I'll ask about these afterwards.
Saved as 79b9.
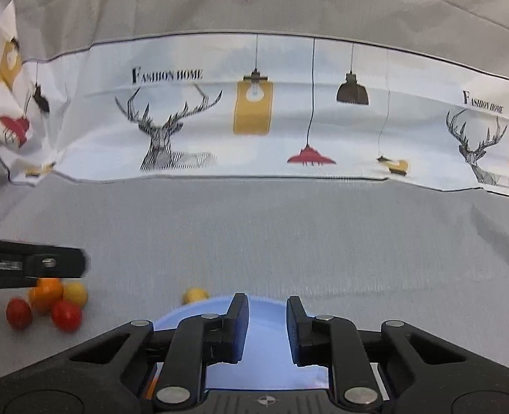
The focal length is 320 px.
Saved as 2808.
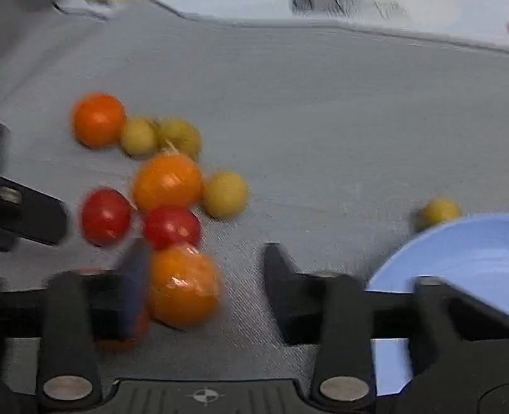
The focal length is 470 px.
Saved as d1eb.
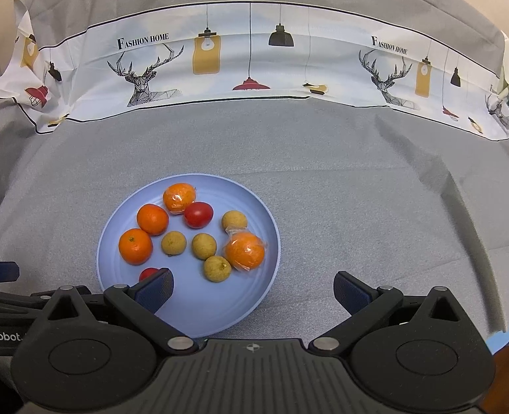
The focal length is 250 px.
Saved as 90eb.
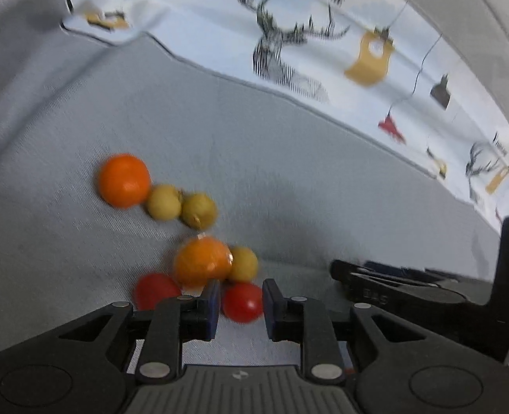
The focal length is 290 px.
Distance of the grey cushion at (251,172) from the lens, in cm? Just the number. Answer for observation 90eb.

27.6

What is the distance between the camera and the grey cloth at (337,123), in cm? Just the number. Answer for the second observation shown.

33.2

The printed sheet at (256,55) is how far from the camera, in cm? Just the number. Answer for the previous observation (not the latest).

49.0

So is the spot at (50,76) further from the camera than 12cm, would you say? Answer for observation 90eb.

yep

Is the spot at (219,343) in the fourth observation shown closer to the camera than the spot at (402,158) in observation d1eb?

yep

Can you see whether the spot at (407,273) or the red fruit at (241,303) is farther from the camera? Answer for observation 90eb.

spot at (407,273)

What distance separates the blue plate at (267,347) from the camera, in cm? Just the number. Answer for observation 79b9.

25.7

